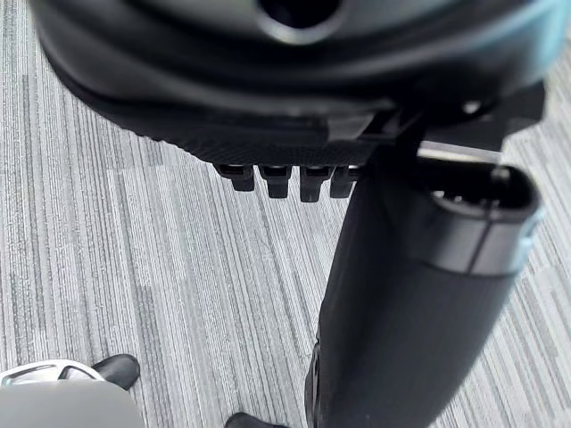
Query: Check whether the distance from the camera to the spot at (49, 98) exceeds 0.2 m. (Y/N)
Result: Y
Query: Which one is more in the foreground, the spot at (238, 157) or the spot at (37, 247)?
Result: the spot at (238, 157)
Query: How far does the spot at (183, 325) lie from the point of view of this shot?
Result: 0.516 m
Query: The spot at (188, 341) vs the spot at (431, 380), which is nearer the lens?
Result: the spot at (431, 380)
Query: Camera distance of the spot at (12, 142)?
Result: 0.502 m
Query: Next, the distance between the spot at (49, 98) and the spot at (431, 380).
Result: 0.782 m
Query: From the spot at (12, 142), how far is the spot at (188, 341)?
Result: 0.515 m
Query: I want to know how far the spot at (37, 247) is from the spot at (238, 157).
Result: 0.620 m
